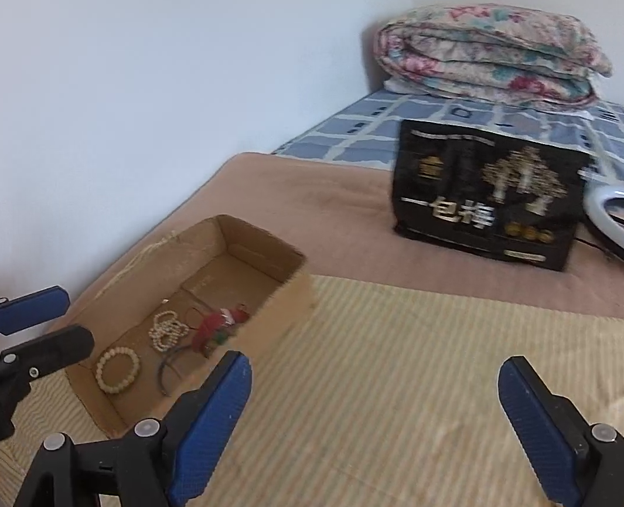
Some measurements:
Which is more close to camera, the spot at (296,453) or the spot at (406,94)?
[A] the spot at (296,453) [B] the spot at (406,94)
A
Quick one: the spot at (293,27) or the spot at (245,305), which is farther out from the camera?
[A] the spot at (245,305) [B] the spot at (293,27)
B
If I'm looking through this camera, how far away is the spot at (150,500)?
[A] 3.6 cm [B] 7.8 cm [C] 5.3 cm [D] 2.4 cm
C
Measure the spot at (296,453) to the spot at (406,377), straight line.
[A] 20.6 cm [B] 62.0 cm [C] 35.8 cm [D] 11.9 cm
D
